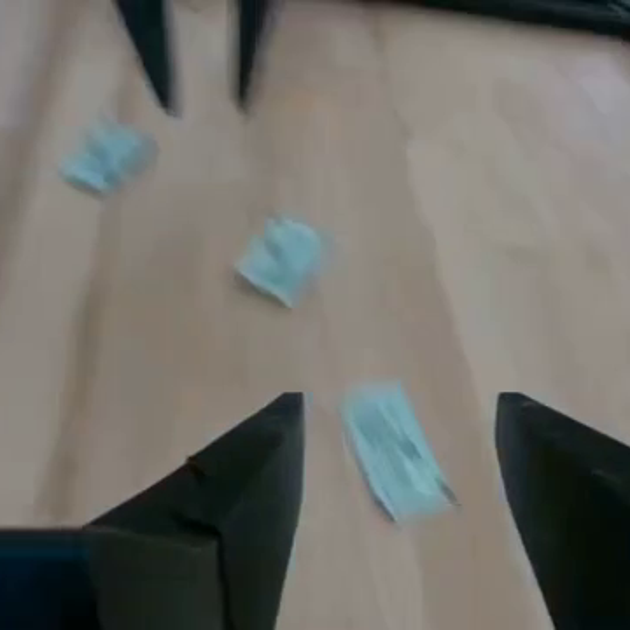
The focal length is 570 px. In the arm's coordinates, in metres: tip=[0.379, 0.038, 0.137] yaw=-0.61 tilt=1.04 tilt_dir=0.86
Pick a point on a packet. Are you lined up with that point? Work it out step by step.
Packet: at (396, 450)
Spot straight below the gripper: (308, 588)
Offset right in the picture ≈ 0.039 m
Offset up in the picture ≈ 0.061 m
Picture right, in the arm's axes = (cos(yaw), sin(yaw)) = (cos(-0.61), sin(-0.61)) = (0.820, -0.573)
Picture up, in the arm's axes = (-sin(yaw), cos(yaw)) = (0.573, 0.820)
Move = offset right × picture right + offset up × picture up = 0.039 × (0.820, -0.573) + 0.061 × (0.573, 0.820) = (0.067, 0.028) m
Goal = tip + move = (0.379, 0.038) + (0.067, 0.028) = (0.446, 0.066) m
Length of the move = √(0.067² + 0.028²) = 0.073 m
Lined up (within 0.02 m)? 0.073 ≥ 0.02, so no
